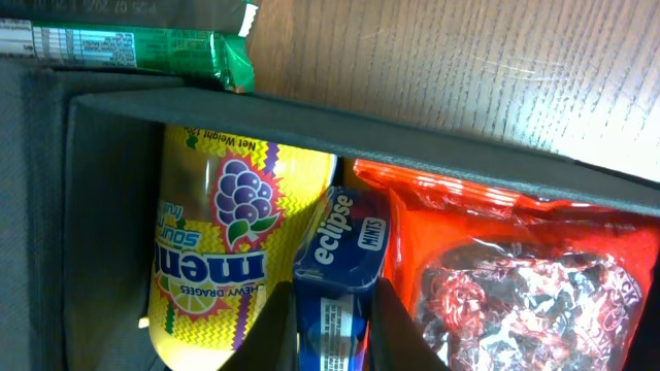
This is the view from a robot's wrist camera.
> To slide the blue Eclipse pack horizontally in the image until it touches the green packet seen at <193, 53>, which way does the blue Eclipse pack move, right or left?
Left
> If a divider is placed between the green packet seen at <193, 53> and the blue Eclipse pack, on which side of it in the image does the green packet seen at <193, 53> end up, right or left?
Left
> If the photo were a map with north at the top, would the blue Eclipse pack be north of the green packet seen at <193, 53>?
No
